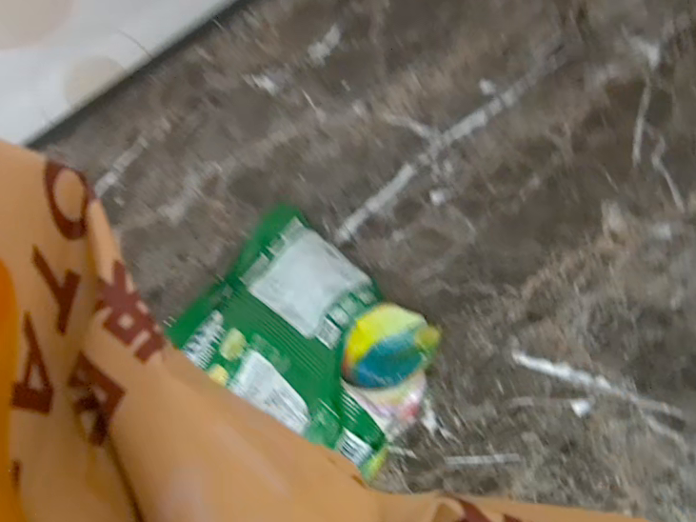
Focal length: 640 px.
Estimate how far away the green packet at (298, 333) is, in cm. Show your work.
Real span: about 14.3 cm
Edges: (226, 270), (403, 425)
Span in the image = sqrt((403 - 226)^2 + (425 - 270)^2) = 235 px
Distance from the camera = focal length * real span / span in the image = 640 * 14.3 / 235 = 38.9 cm
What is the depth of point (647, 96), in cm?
36.2
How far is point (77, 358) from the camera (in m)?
0.086
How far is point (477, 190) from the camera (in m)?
0.387
